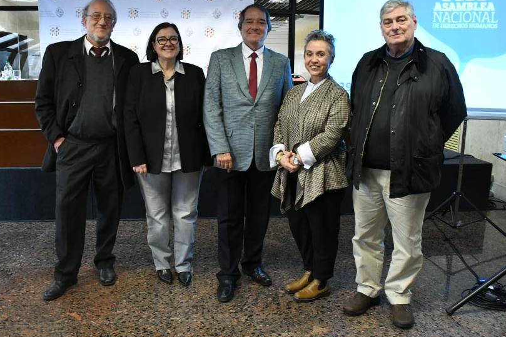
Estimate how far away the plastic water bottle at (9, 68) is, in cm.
462.9
